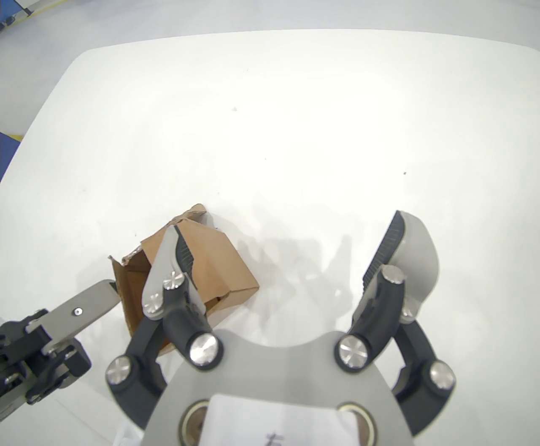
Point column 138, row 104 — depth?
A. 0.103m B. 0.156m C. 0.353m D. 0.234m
C. 0.353m
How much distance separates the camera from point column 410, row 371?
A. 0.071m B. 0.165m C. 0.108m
A. 0.071m
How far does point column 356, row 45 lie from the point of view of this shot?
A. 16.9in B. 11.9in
B. 11.9in
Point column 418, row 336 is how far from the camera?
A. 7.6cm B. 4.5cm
A. 7.6cm
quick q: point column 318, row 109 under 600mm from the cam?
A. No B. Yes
B. Yes
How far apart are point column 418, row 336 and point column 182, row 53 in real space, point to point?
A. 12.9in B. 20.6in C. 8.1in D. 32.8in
B. 20.6in
